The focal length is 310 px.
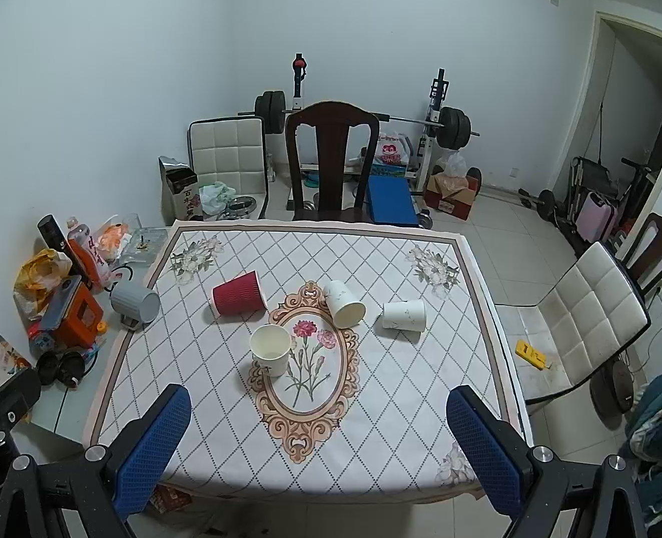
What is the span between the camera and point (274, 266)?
776 millimetres

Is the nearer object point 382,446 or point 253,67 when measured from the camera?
point 382,446

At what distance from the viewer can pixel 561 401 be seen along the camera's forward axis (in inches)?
47.55

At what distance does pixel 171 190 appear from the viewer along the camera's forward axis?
118.4 cm

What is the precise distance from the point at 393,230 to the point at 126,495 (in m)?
0.907

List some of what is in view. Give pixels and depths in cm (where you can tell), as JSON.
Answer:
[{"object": "red ribbed cup", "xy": [239, 293], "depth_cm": 62.1}, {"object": "white cup", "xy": [345, 304], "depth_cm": 61.3}, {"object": "white padded chair", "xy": [586, 319]}, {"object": "dark wooden chair", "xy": [331, 158], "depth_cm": 139.0}]

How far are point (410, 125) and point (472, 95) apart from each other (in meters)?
0.623

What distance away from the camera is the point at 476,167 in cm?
256.5

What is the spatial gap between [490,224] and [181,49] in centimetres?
249.4

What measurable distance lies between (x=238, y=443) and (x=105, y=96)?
1.107m

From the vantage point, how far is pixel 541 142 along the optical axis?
228.9 cm

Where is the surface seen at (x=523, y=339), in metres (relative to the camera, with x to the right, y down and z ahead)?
(0.746, 0.252, 1.002)

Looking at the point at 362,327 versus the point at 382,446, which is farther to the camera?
the point at 362,327

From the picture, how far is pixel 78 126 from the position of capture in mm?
619

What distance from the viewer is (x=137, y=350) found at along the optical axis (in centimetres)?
57.3

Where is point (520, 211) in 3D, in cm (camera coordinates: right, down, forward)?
(185.0, -59.8, 258.4)

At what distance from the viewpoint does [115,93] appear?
756mm

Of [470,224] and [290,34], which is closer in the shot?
[290,34]
